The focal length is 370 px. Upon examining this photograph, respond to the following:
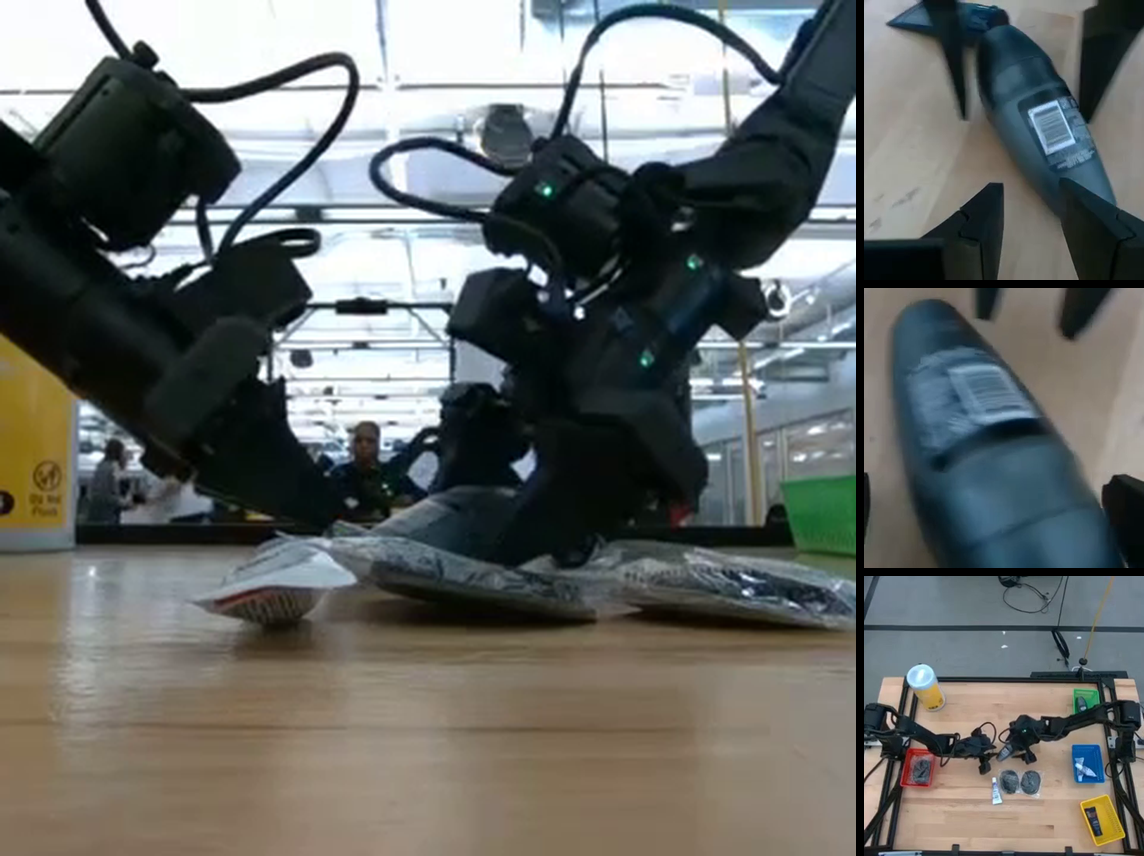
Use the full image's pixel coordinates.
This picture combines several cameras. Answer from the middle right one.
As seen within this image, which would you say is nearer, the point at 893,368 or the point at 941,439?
the point at 941,439

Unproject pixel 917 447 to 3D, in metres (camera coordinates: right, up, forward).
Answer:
(-0.022, -0.005, 0.093)

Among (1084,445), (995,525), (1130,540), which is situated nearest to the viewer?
(995,525)

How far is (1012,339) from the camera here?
145 mm

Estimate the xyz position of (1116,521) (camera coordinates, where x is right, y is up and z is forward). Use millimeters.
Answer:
(30, -25, 106)

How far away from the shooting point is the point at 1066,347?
0.15 meters

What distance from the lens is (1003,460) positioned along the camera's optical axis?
0.274ft

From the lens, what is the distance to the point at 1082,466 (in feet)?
0.43

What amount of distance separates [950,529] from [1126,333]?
0.387 ft

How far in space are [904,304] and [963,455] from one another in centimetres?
8.0

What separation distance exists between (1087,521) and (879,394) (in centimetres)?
7.7

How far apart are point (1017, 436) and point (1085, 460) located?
5.3 cm

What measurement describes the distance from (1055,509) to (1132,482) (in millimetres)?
33

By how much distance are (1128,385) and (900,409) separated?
0.300 ft

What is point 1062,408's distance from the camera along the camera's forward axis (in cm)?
13.9

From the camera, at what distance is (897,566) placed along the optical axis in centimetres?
10.2

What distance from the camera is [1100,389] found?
147 mm

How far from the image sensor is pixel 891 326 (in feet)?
0.43

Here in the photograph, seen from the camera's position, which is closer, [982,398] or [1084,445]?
[982,398]

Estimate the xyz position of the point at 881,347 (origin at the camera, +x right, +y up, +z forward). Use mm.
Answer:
(-44, 29, 127)

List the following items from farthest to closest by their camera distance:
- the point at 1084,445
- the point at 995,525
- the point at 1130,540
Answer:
the point at 1084,445, the point at 1130,540, the point at 995,525

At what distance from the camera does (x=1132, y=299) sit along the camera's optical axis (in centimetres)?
17.1

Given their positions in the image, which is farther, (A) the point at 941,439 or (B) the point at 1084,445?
(B) the point at 1084,445
